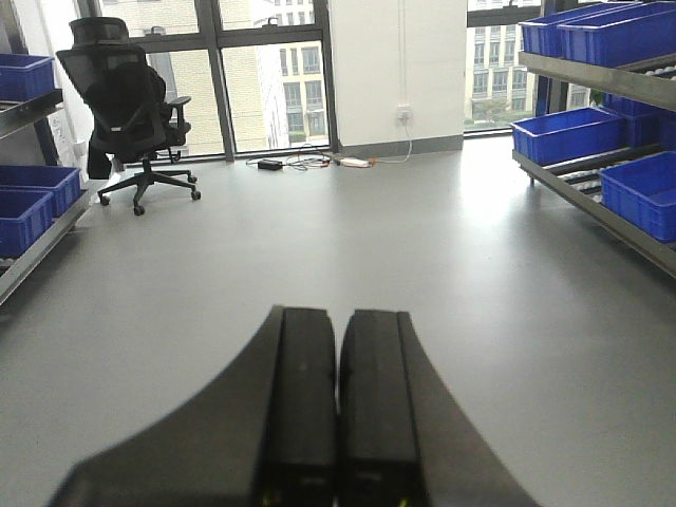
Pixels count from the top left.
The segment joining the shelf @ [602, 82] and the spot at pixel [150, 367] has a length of 1.95 metres.
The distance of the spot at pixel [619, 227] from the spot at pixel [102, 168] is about 2.77 metres.
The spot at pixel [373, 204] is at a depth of 2.87 metres.
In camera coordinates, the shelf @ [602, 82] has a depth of 2.04 metres.
